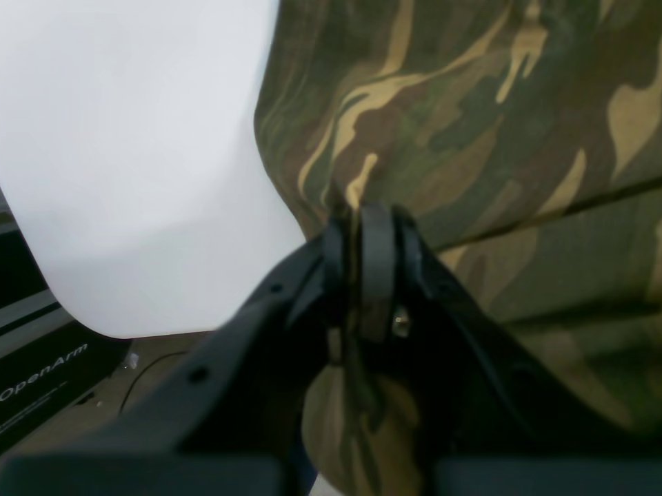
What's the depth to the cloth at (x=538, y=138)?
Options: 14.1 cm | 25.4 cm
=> 14.1 cm
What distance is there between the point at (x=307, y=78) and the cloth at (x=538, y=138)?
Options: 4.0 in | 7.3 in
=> 4.0 in
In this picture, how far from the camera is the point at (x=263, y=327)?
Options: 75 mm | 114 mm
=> 75 mm
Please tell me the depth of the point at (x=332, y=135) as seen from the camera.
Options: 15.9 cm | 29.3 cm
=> 15.9 cm
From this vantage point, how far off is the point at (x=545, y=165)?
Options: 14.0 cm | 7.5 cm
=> 14.0 cm
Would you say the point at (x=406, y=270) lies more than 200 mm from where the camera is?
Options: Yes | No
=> No
